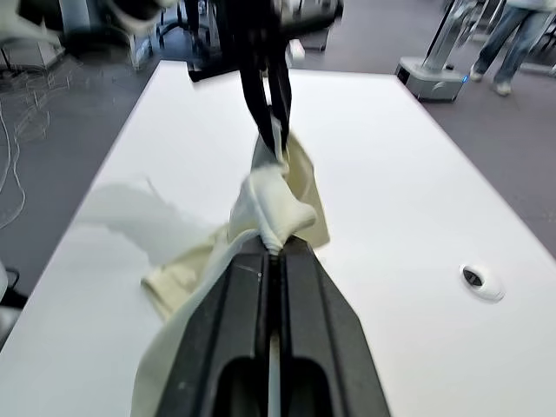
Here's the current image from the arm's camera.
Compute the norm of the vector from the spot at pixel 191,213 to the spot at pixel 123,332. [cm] 17.7
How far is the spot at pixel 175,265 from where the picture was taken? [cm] 32.4
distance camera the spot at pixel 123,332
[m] 0.276
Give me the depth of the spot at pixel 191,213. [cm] 39.3
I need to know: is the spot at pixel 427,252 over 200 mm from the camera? yep
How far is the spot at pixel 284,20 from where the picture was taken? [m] 0.198
